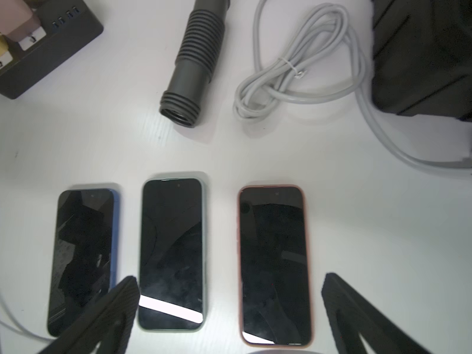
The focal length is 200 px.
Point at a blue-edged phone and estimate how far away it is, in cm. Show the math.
Location: (85, 257)
Edge pixels: (53, 260), (116, 265)
Size in the image = √((116 - 53)² + (265 - 260)²) = 63 px
Physical size ≈ 7.3 cm
Distance from the camera = focal length · physical size / size in the image = 200 · 7.3 / 63 = 23.2 cm
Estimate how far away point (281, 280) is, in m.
0.20
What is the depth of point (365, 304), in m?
0.07
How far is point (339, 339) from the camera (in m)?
0.08
